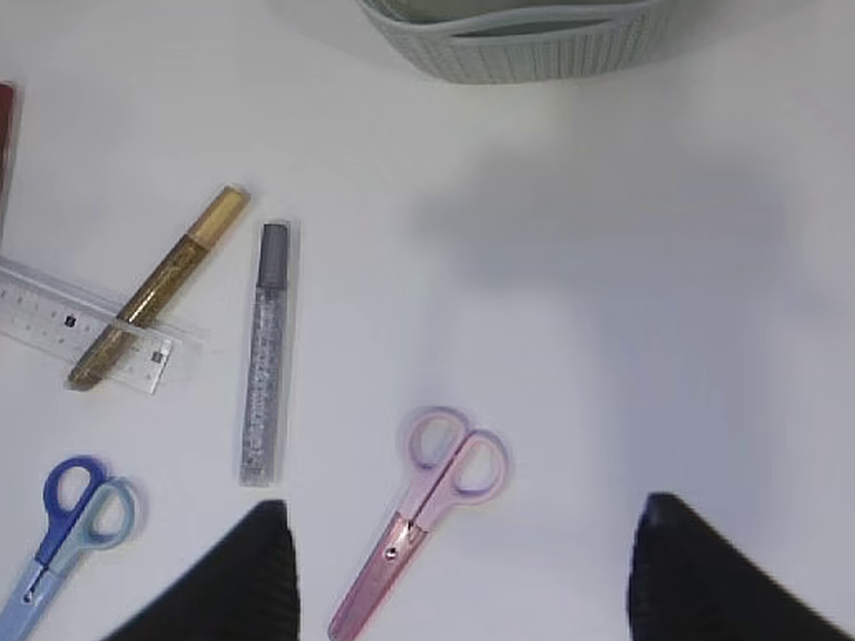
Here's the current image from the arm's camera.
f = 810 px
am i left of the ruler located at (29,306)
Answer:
Nope.
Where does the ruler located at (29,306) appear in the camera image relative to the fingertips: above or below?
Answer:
Above.
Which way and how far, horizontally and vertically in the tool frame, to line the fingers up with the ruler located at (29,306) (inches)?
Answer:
8.5 inches to the left / 3.2 inches down.
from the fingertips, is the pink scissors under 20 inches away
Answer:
Yep.
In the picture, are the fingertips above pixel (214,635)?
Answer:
Yep.
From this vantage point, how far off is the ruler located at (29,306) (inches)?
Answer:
Roughly 16.6 inches.
